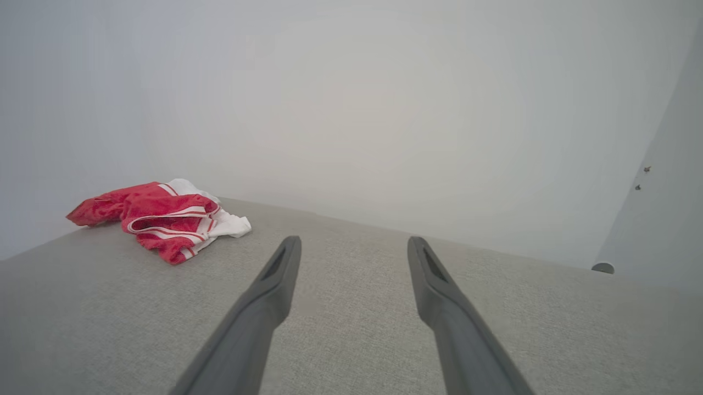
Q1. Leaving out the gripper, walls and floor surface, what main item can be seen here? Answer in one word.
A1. Clothing

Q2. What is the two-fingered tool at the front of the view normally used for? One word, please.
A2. Grasping

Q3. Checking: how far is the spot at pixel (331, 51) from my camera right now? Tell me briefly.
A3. 57 centimetres from the camera.

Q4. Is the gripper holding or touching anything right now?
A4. No, the gripper is open and isn't holding or touching anything.

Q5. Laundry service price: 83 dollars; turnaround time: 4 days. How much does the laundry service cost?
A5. The laundry service costs 83 dollars.

